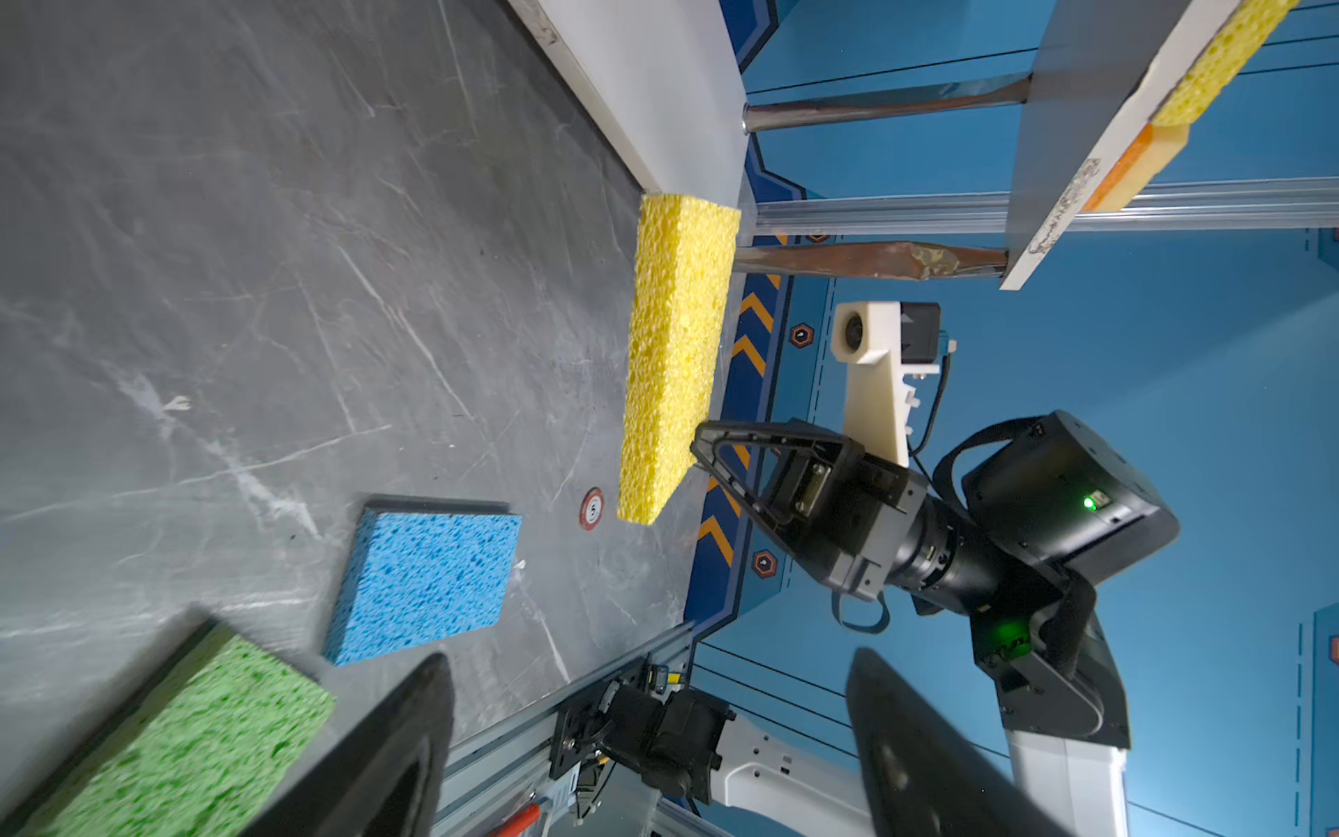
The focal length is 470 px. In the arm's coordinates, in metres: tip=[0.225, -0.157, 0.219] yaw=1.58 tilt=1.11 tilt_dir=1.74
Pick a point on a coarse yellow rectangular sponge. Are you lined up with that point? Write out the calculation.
Coarse yellow rectangular sponge: pixel (685, 234)
Going straight down, the gripper lands at: (160, 469)
Offset right in the image ≈ 0.103 m
Offset up in the image ≈ 0.081 m
Image right, in the arm's axes = (cos(yaw), sin(yaw)) = (cos(1.58), sin(1.58)) = (-0.009, 1.000)
Image up, in the arm's axes = (-sin(yaw), cos(yaw)) = (-1.000, -0.009)
Move = offset right × image right + offset up × image up = 0.103 × (-0.009, 1.000) + 0.081 × (-1.000, -0.009) = (-0.082, 0.102) m
New position = tip + move = (0.225, -0.157) + (-0.082, 0.102) = (0.143, -0.055) m
Length of the move = √((-0.082)² + 0.102²) = 0.131 m
Lined up (within 0.02 m)? 0.131 ≥ 0.02, so no
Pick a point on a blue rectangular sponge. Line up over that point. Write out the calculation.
Blue rectangular sponge: pixel (429, 565)
Going straight down, the gripper lands at: (160, 469)
Offset right in the image ≈ 0.094 m
Offset up in the image ≈ -0.096 m
Image right, in the arm's axes = (cos(yaw), sin(yaw)) = (cos(1.58), sin(1.58)) = (-0.009, 1.000)
Image up, in the arm's axes = (-sin(yaw), cos(yaw)) = (-1.000, -0.009)
Move = offset right × image right + offset up × image up = 0.094 × (-0.009, 1.000) + (-0.096) × (-1.000, -0.009) = (0.095, 0.095) m
New position = tip + move = (0.225, -0.157) + (0.095, 0.095) = (0.320, -0.062) m
Length of the move = √(0.095² + 0.095²) = 0.134 m
Lined up before the move (within 0.02 m)? 0.134 ≥ 0.02, so no
